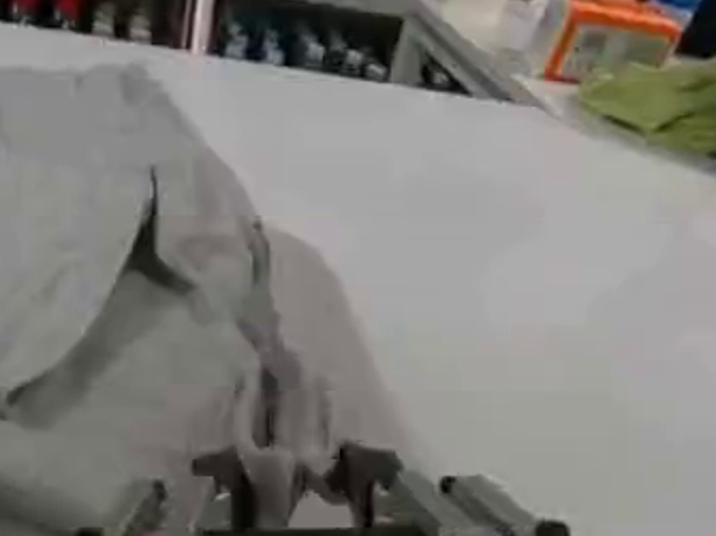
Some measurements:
Compute the depth difference, pixel (452, 186) minus pixel (458, 370). [cm]
18.9 cm.
Compute the depth difference, pixel (110, 28) minus pixel (259, 321). [cm]
100.1 cm.
Compute the depth difference, pixel (197, 99) minus pixel (7, 280). [cm]
26.1 cm.
In this picture, how far from the camera is pixel (520, 20)? [cm]
117.5 cm.
If you measured straight from pixel (259, 321) to pixel (520, 20) with a ruler, what would you get? [cm]
99.9 cm.
How far apart are pixel (7, 280) and pixel (197, 99) in real space, point to point? [cm]
29.7 cm.
How far apart are pixel (452, 186) and pixel (458, 370) in real space, point to point? [cm]
22.0 cm.
